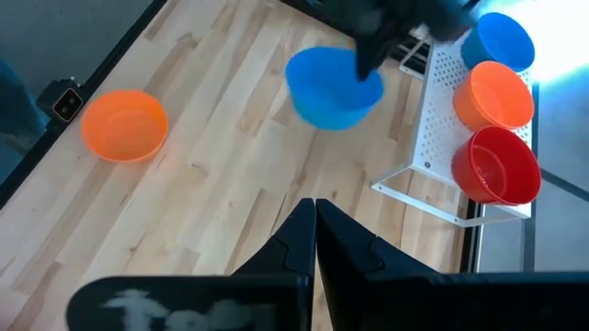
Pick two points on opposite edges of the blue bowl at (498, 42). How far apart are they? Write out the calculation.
Physical size ~ 12.1 cm
Edge pixels: (464, 39), (532, 43)
Apparent size = sqrt((532 - 464)**2 + (43 - 39)**2) = 68 px
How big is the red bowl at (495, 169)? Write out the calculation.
Physical size ~ 12.2 cm
Edge pixels: (452, 165), (537, 165)
Apparent size = 537 - 452 = 85 px
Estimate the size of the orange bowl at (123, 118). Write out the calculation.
Physical size ~ 11.0 cm
Edge pixels: (124, 90), (124, 161)
Apparent size = 161 - 90 = 71 px
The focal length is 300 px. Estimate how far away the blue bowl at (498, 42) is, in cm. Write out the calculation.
Depth = focal length * physical size / apparent size = 300 * 12.1 / 68 = 53.4 cm
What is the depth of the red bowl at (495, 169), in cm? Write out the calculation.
Depth = focal length * physical size / apparent size = 300 * 12.2 / 85 = 43.1 cm
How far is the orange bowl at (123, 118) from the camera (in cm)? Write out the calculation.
Depth = focal length * physical size / apparent size = 300 * 11.0 / 71 = 46.5 cm
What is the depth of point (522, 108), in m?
0.478
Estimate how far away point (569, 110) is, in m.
2.166
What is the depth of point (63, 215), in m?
0.426
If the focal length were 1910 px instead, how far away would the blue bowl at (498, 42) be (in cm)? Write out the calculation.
Depth = focal length * physical size / apparent size = 1910 * 12.1 / 68 = 339.9 cm
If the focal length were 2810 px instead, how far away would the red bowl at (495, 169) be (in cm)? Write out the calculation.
Depth = focal length * physical size / apparent size = 2810 * 12.2 / 85 = 403.3 cm
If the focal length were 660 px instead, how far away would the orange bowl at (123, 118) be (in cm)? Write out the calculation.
Depth = focal length * physical size / apparent size = 660 * 11.0 / 71 = 102.3 cm
